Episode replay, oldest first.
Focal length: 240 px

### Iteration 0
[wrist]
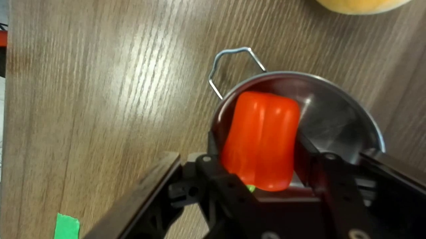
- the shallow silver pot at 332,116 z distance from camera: 6.6 in

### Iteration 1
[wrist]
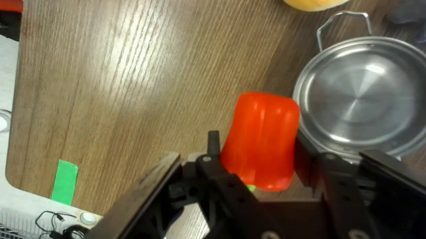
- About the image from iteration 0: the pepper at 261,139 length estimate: 2.2 in
